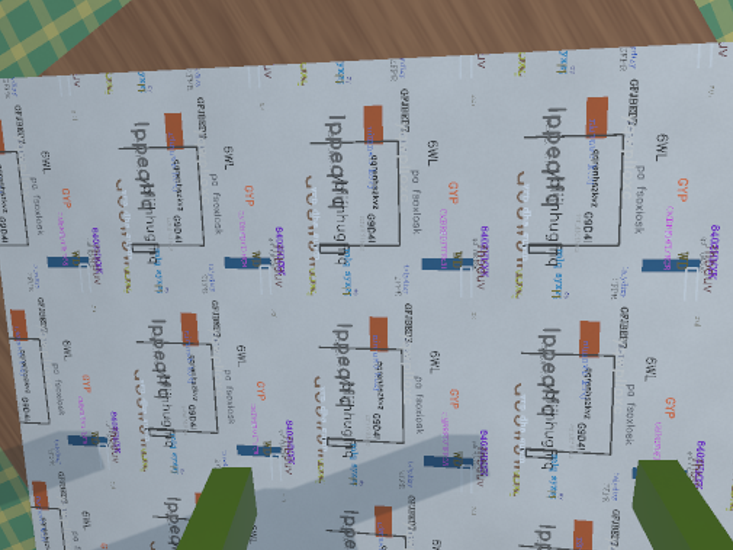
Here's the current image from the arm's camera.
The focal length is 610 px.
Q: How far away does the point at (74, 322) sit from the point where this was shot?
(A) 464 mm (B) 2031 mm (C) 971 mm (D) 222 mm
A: D
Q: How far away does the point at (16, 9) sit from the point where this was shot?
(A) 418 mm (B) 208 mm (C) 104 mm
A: B
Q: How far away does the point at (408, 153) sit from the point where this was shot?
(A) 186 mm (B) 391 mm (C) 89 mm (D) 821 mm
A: A
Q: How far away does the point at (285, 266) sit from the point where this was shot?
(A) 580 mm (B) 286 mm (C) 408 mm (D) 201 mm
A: D
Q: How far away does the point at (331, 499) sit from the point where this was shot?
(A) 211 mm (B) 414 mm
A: A
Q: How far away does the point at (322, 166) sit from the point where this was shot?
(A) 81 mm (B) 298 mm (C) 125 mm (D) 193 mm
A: D
